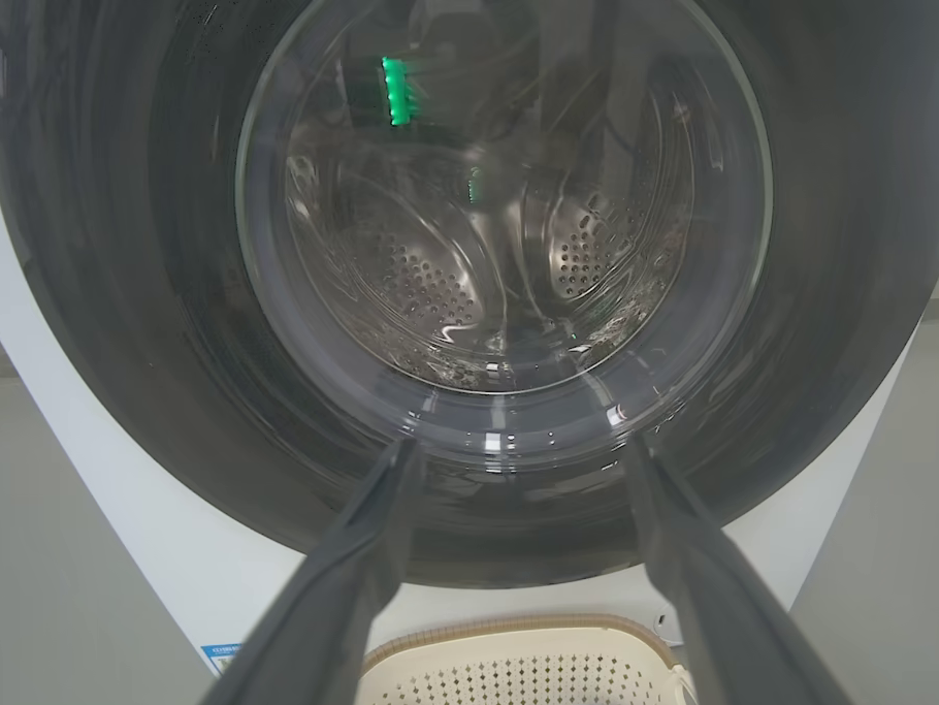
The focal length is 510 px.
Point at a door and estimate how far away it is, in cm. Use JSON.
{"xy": [859, 340], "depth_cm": 29.9}
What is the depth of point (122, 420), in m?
0.279
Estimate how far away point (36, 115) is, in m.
0.197
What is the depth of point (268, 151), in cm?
25.1
